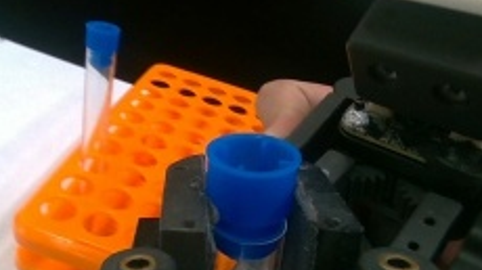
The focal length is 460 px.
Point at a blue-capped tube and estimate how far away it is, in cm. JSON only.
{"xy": [101, 32], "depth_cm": 21.7}
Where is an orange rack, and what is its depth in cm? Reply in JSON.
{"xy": [179, 109], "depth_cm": 34.1}
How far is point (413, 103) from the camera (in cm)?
12.9
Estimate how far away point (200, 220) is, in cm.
8.1
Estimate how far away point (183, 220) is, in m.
0.081
